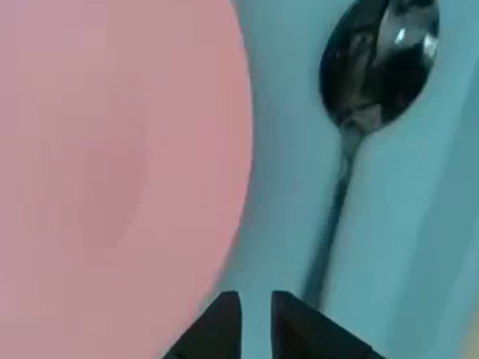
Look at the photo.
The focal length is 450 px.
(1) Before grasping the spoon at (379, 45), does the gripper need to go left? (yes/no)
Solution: No.
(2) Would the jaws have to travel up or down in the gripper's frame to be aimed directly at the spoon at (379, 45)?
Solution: Up.
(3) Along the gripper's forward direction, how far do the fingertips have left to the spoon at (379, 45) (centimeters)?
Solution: Around 6.7 cm.
